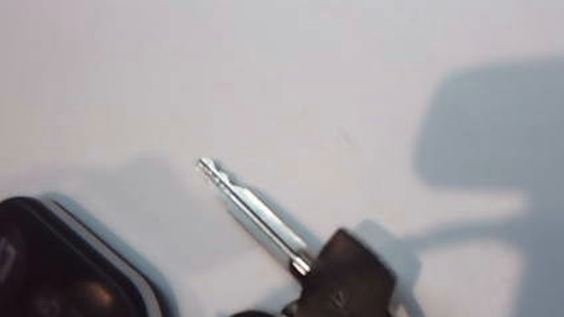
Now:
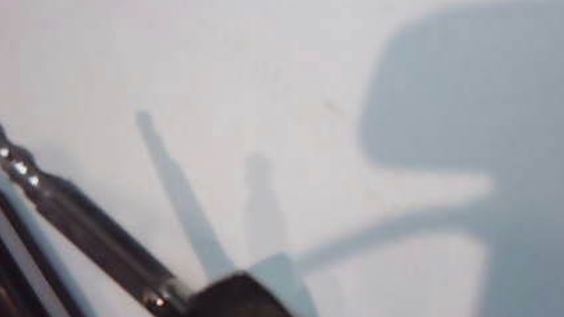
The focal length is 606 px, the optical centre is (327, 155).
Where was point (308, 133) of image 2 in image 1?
[330, 160]
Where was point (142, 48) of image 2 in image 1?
[193, 93]
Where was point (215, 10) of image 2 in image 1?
[254, 63]
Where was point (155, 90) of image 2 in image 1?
[204, 127]
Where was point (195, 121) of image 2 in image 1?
[238, 151]
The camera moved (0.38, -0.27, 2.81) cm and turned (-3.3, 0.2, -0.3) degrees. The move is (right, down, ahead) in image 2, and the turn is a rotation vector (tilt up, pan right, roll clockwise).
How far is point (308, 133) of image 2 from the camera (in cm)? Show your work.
In image 1: (330, 160)
Lens distortion: small
With the camera's turn undone = (330, 160) rotated by (3.3, -0.2, 0.3) degrees = (328, 125)
Disparity in x = 328 − 308 = 20 px
Pixels from centre = 328 − 327 = 1 px
Depth = (focal length × move right − pixels from centre × move ahead) / disparity = (606 × 0.38 − 1 × 2.81) / 20 = (230.28 − 2.81) / 20 = 227.47 / 20 = 11.4 cm
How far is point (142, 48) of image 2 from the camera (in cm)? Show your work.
In image 1: (193, 93)
Lens distortion: small
With the camera's turn undone = (193, 93) rotated by (3.3, -0.2, 0.3) degrees = (190, 57)
Disparity in x = 190 − 142 = 48 px
Pixels from centre = 190 − 327 = -137 px
Depth = (focal length × move right − pixels from centre × move ahead) / disparity = (606 × 0.38 − (-137) × 2.81) / 48 = (230.28 − (-384.97)) / 48 = 615.25 / 48 = 12.8 cm
